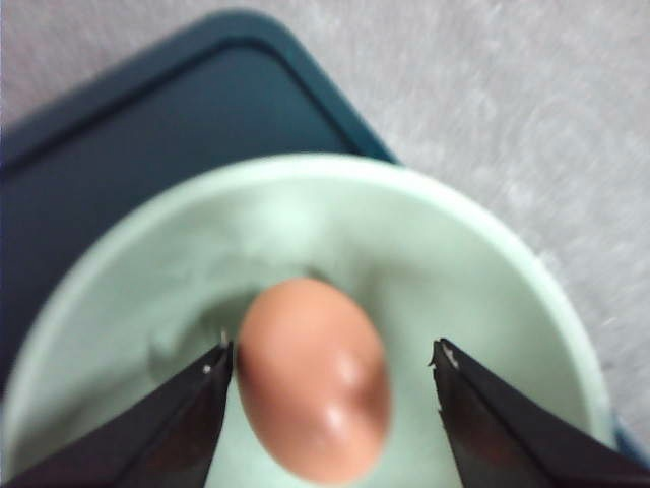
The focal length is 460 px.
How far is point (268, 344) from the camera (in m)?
0.12
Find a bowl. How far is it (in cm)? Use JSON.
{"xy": [457, 264], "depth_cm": 13.1}
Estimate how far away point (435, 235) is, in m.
0.13
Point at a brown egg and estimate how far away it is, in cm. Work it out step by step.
Position in the image: (315, 375)
Opposite edges: (241, 394), (385, 369)
Apparent size = sqrt((385 - 241)**2 + (394 - 369)**2) = 146 px
True size ~ 3.8 cm
Distance from the camera = focal length * true size / apparent size = 460 * 3.8 / 146 = 12.0 cm
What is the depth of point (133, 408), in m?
0.09
